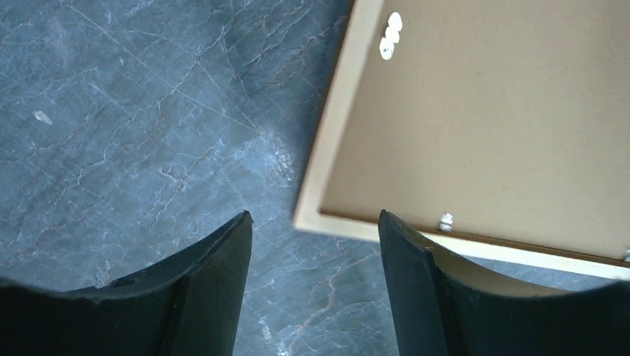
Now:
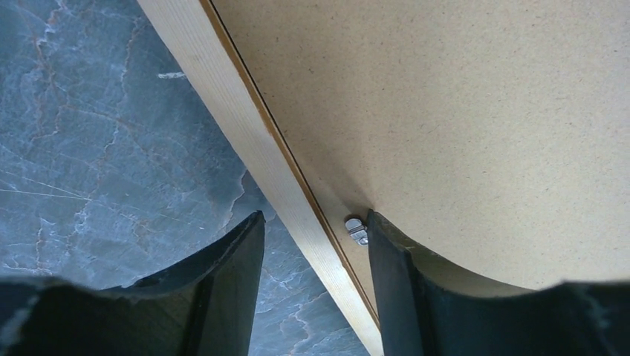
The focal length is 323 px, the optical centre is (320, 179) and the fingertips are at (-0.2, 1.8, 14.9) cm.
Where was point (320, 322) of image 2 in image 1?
[343, 292]
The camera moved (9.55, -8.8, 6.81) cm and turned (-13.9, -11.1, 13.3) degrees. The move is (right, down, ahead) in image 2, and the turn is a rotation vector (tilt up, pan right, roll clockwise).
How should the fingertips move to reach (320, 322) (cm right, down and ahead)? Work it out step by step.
Match in image 1: (343, 292)
Lens distortion: small
With the camera's turn undone = (343, 292) rotated by (13.9, 11.1, -13.3) degrees = (421, 197)
Shift in y = 197 − 322 = -125 px
Pixels from centre = 197 − 179 = 18 px
Depth = (focal length × move down − pixels from centre × move ahead) / shift = (323 × (-8.8) − 18 × 6.81) / (-125) = (-2842.4 − 122.58) / (-125) = -2964.98 / (-125) = 23.7 cm
Right of the camera = (x − centre x) × depth / focal length = (320 − 320) × 23.7 / 323 = 0.0 cm
Down from the camera = (y − centre y) × depth / focal length = (322 − 179) × 23.7 / 323 = 10.5 cm
Offset = (right, down, depth) − fingertips = (0.0, 10.5, 23.7) − (-0.2, 1.8, 14.9) = (0.2, 8.7, 8.8) cm
Between the fingers? no
